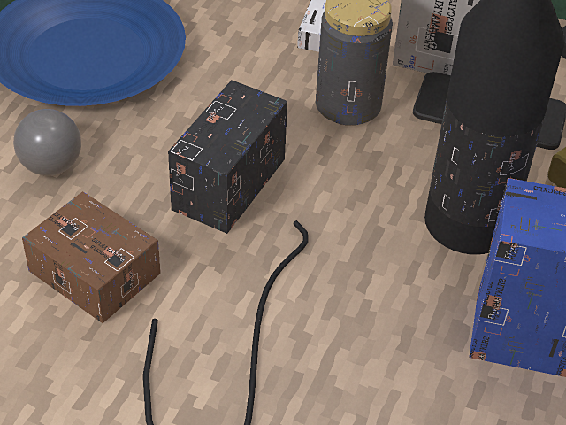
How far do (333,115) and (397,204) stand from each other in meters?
0.131

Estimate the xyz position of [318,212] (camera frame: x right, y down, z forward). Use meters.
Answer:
(0.036, 0.000, 1.108)

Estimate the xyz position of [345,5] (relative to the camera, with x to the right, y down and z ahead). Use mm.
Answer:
(63, -207, 1117)

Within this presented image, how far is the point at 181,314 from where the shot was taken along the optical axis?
1014 millimetres

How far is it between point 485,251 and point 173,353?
0.319 meters

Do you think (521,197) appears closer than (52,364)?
Yes

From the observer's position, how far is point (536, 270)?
0.892 m

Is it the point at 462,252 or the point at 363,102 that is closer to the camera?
the point at 462,252

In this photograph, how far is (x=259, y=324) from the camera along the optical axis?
100.3cm

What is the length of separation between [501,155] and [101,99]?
44.1 centimetres

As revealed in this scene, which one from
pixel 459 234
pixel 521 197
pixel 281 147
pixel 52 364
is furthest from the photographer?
pixel 281 147

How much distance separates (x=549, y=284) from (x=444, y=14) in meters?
0.405

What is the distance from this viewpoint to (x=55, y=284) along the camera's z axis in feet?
3.347

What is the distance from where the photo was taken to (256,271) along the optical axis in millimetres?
1052

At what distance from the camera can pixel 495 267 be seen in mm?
900

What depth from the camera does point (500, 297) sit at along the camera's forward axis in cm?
92.4

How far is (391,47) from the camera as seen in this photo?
129.2 cm
